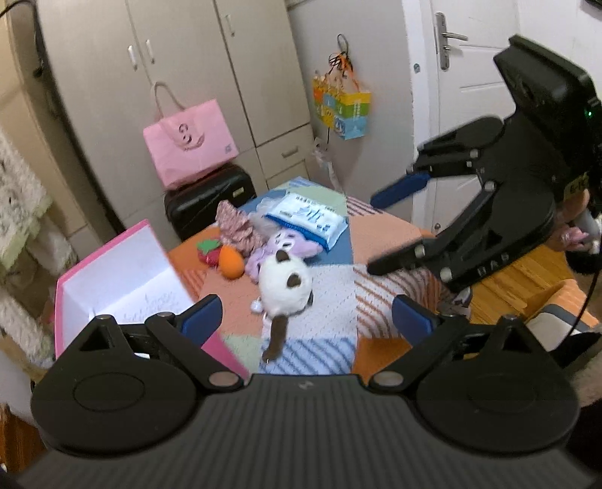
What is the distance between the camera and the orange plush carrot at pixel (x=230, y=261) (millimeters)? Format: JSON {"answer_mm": 419}
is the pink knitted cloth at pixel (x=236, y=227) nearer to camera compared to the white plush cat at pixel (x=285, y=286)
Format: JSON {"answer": false}
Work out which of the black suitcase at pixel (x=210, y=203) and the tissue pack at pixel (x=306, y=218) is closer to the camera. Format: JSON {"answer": "tissue pack"}
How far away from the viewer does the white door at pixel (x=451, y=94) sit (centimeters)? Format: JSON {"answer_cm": 88.5}
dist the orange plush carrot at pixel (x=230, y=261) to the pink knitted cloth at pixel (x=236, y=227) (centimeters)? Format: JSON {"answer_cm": 5.8}
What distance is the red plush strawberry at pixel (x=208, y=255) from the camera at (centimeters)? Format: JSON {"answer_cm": 44.5}
